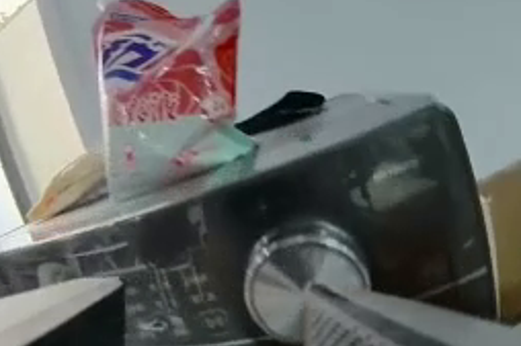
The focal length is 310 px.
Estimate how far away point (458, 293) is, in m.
0.144
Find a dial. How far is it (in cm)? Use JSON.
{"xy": [306, 275], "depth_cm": 15.2}
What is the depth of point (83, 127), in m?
1.136
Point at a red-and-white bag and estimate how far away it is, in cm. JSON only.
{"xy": [171, 87], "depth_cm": 28.2}
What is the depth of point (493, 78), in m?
0.718
